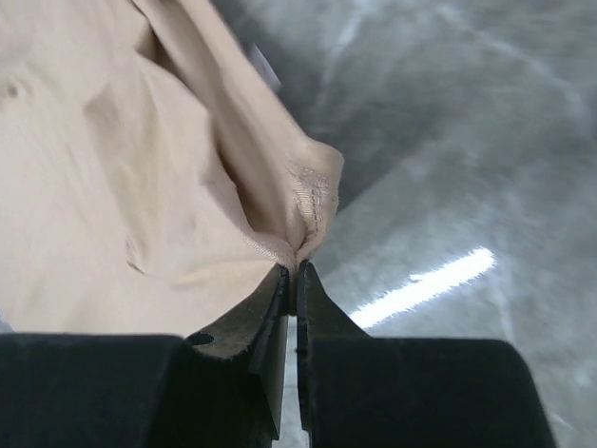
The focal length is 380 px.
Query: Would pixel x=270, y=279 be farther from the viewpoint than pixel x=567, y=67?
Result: No
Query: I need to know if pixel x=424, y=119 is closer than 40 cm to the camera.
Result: Yes
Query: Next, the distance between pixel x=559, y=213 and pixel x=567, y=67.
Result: Around 6.3 cm
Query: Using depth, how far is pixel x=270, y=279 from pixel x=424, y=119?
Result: Around 11.9 cm
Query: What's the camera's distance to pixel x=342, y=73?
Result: Around 19.9 cm
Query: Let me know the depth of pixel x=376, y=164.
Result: Around 20.4 cm
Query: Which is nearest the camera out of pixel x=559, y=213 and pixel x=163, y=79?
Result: Pixel x=559, y=213
